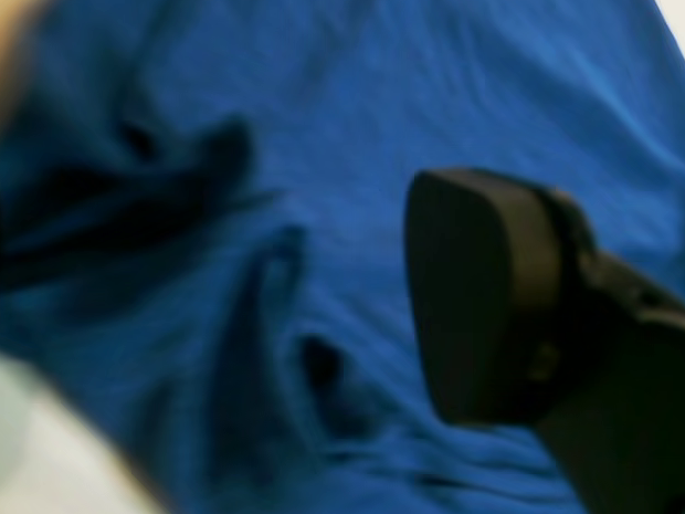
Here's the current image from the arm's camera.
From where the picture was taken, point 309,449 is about 0.218 m away.
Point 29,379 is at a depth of 0.156 m.
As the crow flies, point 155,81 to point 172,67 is 0.007 m.
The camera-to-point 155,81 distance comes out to 0.166 m.
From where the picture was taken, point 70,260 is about 0.159 m away.
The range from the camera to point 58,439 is 0.163 m.
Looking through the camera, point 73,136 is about 0.153 m away.
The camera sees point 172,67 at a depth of 0.169 m.
